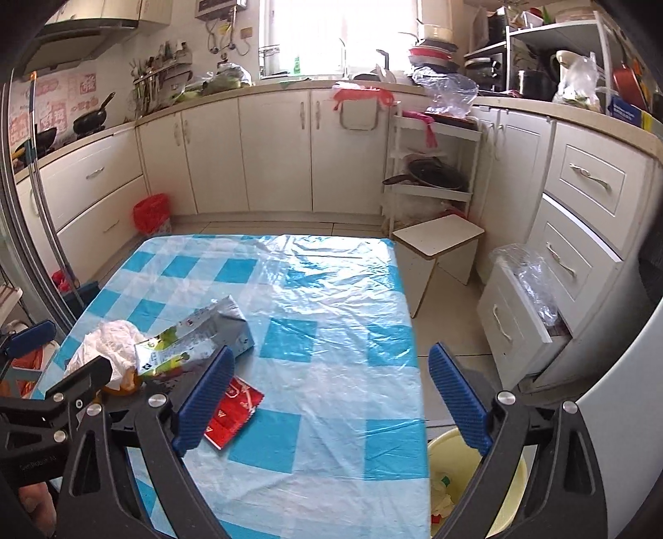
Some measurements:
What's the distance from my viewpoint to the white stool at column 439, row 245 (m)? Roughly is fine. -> Roughly 0.76 meters from the viewpoint.
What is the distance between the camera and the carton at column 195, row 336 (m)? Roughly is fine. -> It's about 0.22 meters away.
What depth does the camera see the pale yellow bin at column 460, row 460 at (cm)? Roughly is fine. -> Around 37 centimeters.
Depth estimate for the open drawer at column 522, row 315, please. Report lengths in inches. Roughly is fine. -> The camera is 19 inches from the open drawer at column 522, row 315.
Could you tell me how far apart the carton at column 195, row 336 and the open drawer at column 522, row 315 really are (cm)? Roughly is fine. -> Close to 66 centimeters.
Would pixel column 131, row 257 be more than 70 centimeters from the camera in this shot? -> No.
